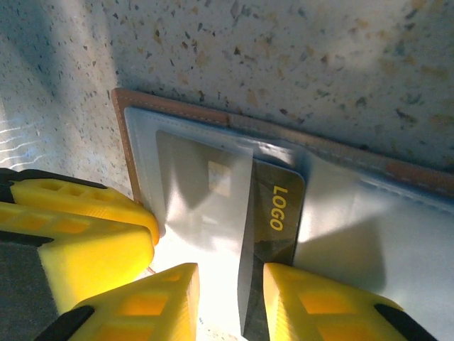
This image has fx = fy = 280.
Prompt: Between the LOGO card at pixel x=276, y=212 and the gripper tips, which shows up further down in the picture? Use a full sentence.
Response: The gripper tips are further down in the picture.

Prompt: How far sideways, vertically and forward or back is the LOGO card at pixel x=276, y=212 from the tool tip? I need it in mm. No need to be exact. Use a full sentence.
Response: In the tool frame, the LOGO card at pixel x=276, y=212 is offset from the fingertips by 13 millimetres right, 26 millimetres up and 1 millimetre back.

